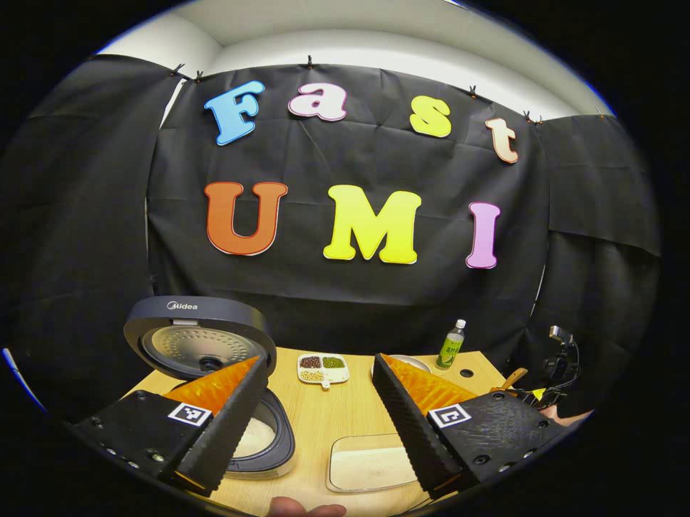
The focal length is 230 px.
Question: Depth order question: does point (195, 319) come after point (162, 210) going away from the camera?
[A] No [B] Yes
Answer: A

Question: distance from camera to point (510, 191)?
[A] 0.716 metres [B] 1.182 metres
Answer: A

Question: Give the 3D distance separating point (522, 304) and point (165, 189).
[A] 1.516 metres [B] 2.606 metres [C] 0.883 metres
Answer: A

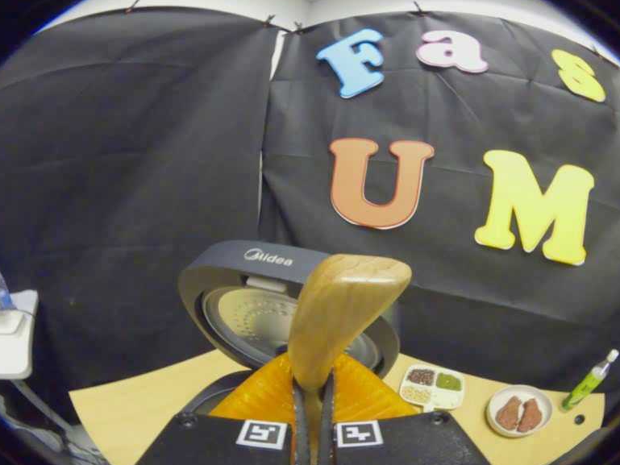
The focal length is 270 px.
Question: Depth order question: does the tabletop @ (141, 406) come after the wooden spoon @ (347, 309) going away from the camera?
[A] No [B] Yes
Answer: B

Question: distance from camera to point (310, 306)?
[A] 0.085 metres [B] 0.048 metres
Answer: A

Question: Give the 3D distance separating point (501, 242) and the wooden spoon @ (347, 309).
[A] 0.706 metres [B] 0.392 metres
Answer: A

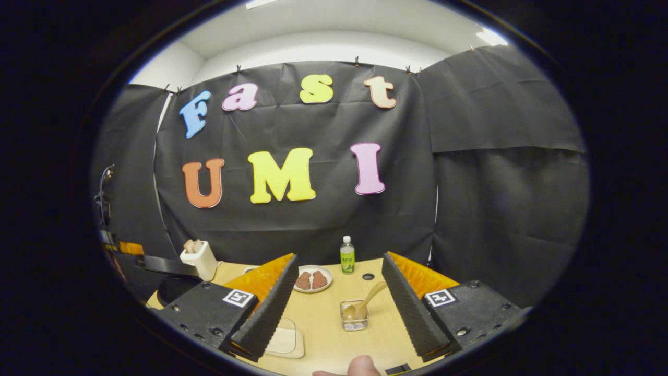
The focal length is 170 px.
Question: Depth order question: does point (314, 80) come after the chopstick holder @ (355, 317) going away from the camera?
[A] Yes [B] No
Answer: A

Question: distance from camera to point (430, 210)?
[A] 2.695 metres [B] 4.470 metres [C] 1.625 metres [D] 0.980 metres
Answer: D

Question: Give the 3D distance separating point (224, 266) and the chopstick holder @ (355, 317).
[A] 1.171 metres [B] 0.484 metres [C] 0.752 metres
Answer: C

